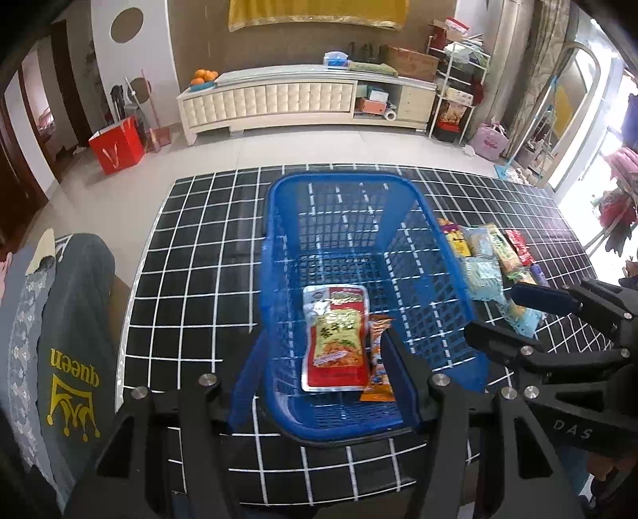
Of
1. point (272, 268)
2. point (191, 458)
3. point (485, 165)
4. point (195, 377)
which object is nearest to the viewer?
point (191, 458)

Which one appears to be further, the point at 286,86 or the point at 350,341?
the point at 286,86

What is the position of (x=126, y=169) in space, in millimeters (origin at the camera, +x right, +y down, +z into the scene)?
(-1501, -749, 1281)

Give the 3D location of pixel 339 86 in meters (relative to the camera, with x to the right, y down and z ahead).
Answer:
(0.097, -1.115, 1.197)

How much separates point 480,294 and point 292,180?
31.8 centimetres

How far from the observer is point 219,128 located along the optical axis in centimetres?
144.8

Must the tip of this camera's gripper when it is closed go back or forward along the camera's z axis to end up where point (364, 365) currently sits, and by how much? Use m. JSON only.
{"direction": "forward", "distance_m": 0.132}

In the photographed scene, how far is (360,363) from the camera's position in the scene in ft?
0.86

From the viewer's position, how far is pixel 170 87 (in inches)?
45.54

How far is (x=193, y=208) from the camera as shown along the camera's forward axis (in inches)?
16.13

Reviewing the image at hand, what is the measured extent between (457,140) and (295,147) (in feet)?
4.16

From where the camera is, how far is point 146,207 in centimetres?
105.2

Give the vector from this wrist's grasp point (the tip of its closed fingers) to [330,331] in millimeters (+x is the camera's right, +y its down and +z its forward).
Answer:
(8, 40, 151)

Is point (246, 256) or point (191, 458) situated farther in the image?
point (246, 256)

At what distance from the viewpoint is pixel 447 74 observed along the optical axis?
1091 mm

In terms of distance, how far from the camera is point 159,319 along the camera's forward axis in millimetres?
289

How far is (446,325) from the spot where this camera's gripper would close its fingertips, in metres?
0.15

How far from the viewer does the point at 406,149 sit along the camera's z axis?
136.3cm

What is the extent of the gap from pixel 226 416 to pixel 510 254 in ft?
1.67

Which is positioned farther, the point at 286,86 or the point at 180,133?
the point at 180,133

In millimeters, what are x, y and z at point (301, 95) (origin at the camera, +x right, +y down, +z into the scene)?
(-136, -1053, 1221)

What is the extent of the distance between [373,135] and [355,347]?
154.3cm

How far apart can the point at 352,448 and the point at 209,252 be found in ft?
1.12

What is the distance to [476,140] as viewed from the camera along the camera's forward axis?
1.42 metres

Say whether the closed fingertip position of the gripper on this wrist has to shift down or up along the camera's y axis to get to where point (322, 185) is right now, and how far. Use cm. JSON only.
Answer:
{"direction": "up", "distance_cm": 13.3}

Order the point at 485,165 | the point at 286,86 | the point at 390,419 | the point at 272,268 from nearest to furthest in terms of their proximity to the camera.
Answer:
1. the point at 390,419
2. the point at 272,268
3. the point at 286,86
4. the point at 485,165

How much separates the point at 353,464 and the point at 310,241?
0.30 m
